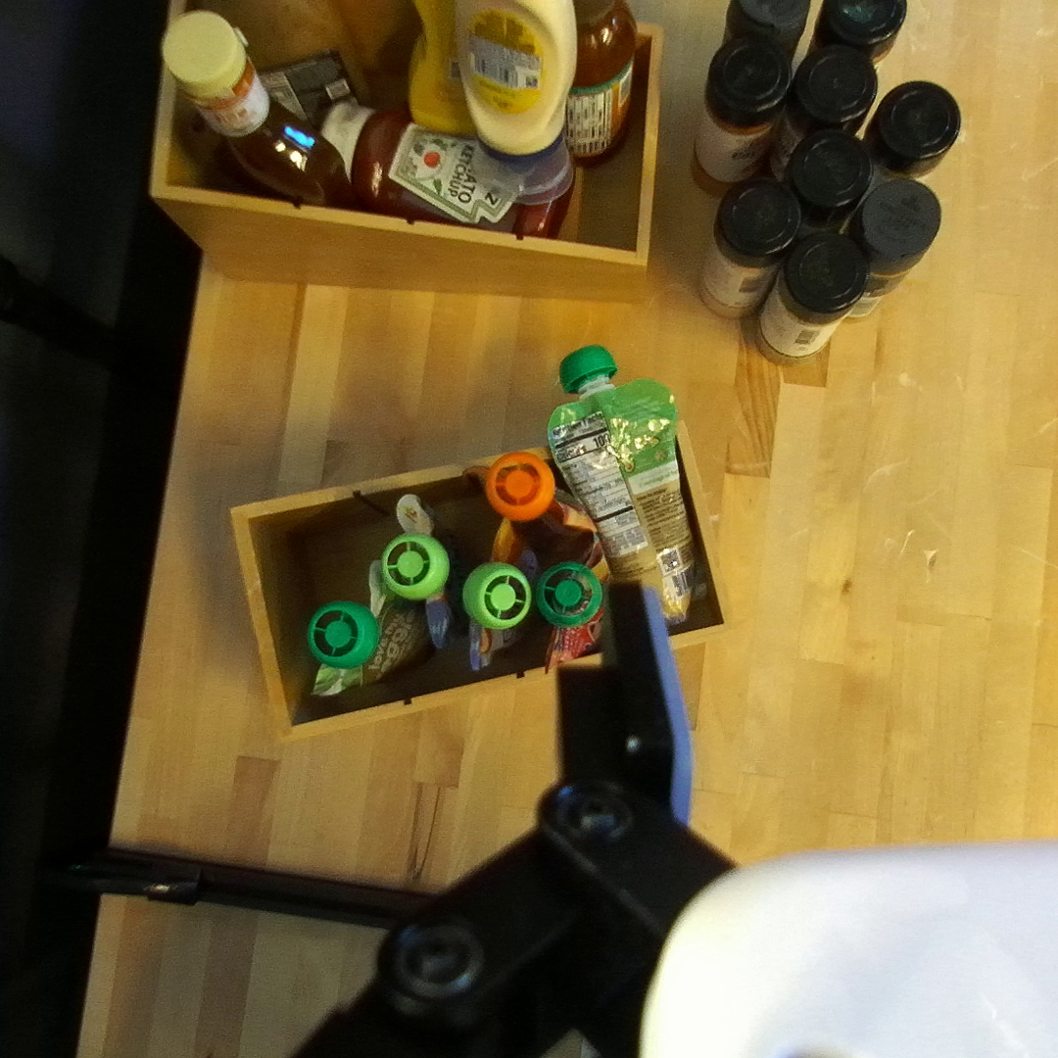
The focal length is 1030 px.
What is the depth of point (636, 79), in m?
0.620
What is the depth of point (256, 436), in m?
0.664
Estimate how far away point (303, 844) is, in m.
0.637
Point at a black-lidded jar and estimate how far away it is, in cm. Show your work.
Pixel: (757, 215)
Edges: (714, 232), (779, 264)
Apparent span = √((779 − 714)² + (264 − 232)²) = 72 px
Real span ≈ 3.9 cm
Depth = focal length × real span / apparent span = 1030 × 3.9 / 72 = 55.8 cm
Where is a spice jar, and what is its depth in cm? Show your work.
Pixel: (751, 72)
Edges: (705, 97), (776, 121)
Apparent span = √((776 − 705)² + (121 − 97)²) = 75 px
Real span ≈ 4.1 cm
Depth = focal length × real span / apparent span = 1030 × 4.1 / 75 = 56.3 cm
